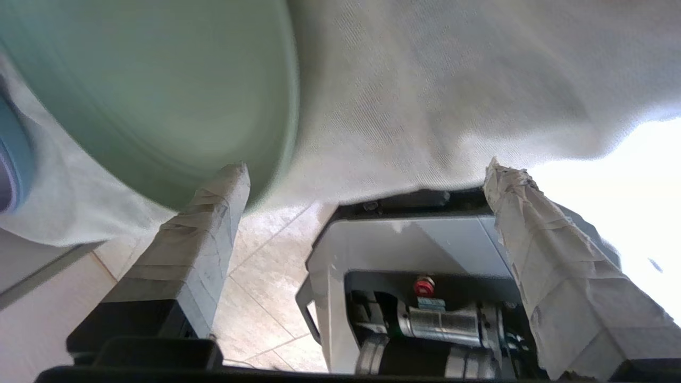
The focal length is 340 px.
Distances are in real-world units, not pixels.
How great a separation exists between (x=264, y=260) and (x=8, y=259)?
672mm

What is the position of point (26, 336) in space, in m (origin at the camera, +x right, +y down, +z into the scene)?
(-1.057, 0.475, 1.119)

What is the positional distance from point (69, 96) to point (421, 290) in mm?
455

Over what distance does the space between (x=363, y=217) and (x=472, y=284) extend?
172mm

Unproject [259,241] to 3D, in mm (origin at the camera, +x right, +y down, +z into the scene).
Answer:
(-247, 140, 999)

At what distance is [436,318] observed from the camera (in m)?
0.529

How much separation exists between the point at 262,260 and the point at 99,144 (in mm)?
866

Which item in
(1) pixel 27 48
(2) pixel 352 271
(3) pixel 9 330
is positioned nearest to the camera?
(1) pixel 27 48

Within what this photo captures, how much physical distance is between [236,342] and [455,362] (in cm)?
123.3

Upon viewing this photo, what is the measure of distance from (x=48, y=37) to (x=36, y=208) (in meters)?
0.194

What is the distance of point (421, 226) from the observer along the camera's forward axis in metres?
0.444

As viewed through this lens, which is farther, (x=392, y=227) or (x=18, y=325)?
(x=18, y=325)

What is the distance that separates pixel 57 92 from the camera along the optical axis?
20.1 cm

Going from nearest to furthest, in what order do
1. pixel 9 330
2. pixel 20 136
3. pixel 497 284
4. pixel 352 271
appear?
pixel 20 136 < pixel 497 284 < pixel 352 271 < pixel 9 330

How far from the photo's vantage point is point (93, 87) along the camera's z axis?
0.202 metres

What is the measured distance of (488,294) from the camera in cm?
45.4

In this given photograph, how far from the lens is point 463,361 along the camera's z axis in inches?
16.80

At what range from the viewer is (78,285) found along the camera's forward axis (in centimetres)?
124.6

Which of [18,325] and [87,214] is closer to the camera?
[87,214]

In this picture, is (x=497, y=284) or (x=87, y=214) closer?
(x=87, y=214)

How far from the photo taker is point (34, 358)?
115.2 centimetres

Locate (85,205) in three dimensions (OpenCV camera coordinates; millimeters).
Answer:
(-211, 10, 275)

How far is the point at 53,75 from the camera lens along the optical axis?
0.198m
